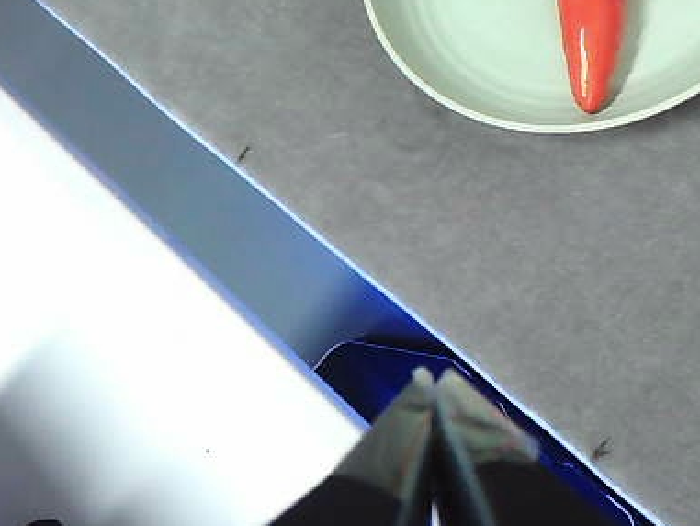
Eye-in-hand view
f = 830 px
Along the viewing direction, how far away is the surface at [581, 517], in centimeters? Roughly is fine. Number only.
9
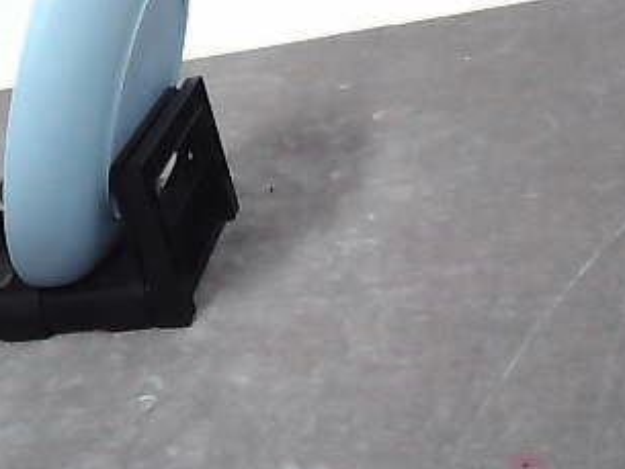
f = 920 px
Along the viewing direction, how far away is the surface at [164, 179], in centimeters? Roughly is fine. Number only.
46
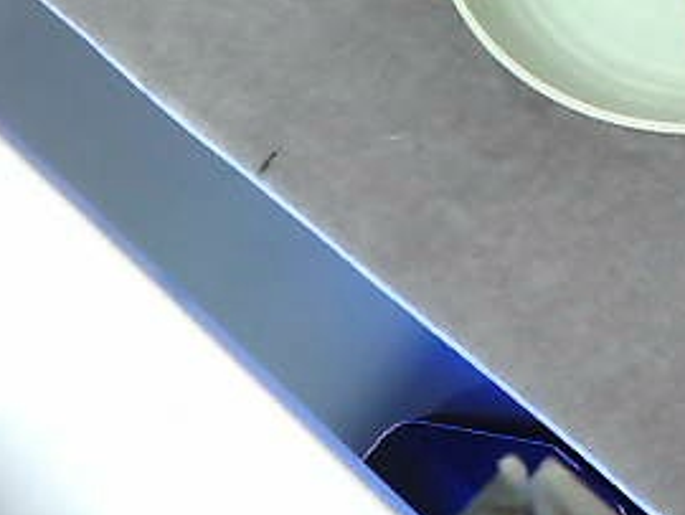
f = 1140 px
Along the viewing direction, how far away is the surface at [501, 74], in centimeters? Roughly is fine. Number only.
39
